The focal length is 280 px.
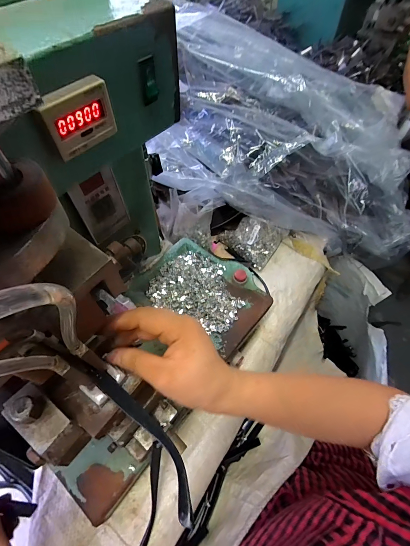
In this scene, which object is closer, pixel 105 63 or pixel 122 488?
pixel 105 63

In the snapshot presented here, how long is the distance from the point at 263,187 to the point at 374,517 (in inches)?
20.65

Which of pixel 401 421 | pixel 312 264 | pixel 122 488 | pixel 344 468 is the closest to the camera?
pixel 401 421

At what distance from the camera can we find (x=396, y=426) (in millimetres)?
274

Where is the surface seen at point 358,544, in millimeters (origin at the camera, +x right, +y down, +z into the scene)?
(119, 210, 215)

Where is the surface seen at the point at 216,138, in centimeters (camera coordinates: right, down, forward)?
(2.3, -26.2, 54.0)

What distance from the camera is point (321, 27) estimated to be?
34.67 inches

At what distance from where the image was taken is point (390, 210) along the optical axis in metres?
1.04

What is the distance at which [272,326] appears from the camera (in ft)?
1.70

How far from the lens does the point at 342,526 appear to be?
0.790 feet

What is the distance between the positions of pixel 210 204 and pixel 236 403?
1.276ft

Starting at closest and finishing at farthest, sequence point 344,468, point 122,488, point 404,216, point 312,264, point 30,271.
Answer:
point 30,271 < point 122,488 < point 344,468 < point 312,264 < point 404,216

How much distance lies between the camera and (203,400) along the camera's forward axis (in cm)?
25.1

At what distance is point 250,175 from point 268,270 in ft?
0.65

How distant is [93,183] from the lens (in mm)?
286

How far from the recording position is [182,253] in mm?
513

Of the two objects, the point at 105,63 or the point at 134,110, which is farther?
the point at 134,110

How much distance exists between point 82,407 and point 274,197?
51.3cm

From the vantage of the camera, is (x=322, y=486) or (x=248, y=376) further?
(x=322, y=486)

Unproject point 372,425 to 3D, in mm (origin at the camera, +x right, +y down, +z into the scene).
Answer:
(183, 166, 304)

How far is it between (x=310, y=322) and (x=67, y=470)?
26.49 inches

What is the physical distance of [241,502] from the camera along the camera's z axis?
1.304 feet
